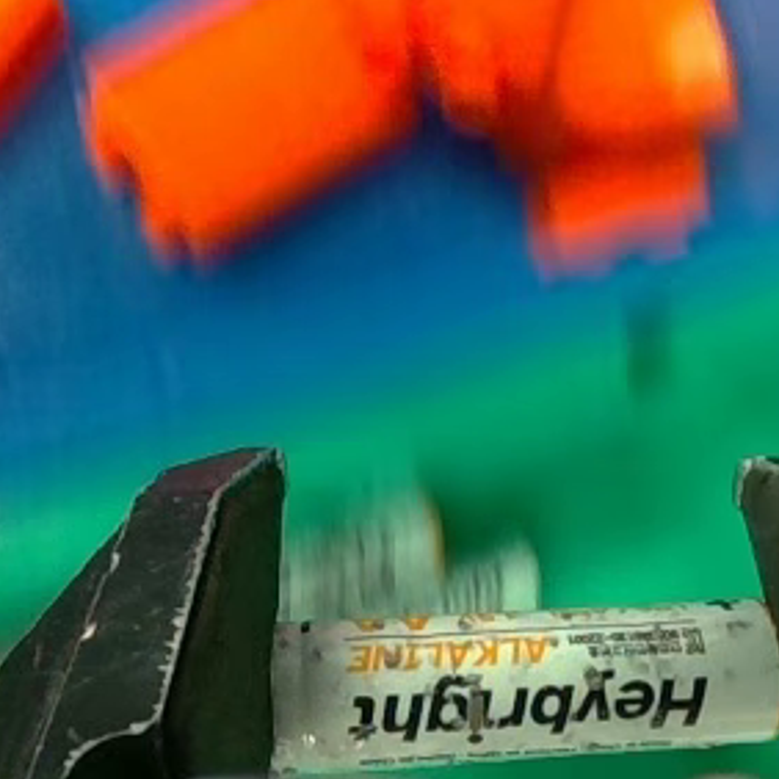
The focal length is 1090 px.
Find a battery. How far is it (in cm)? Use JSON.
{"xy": [526, 683], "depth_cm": 9.9}
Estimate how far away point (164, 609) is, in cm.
6.9
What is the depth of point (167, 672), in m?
0.064
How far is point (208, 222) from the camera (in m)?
0.171
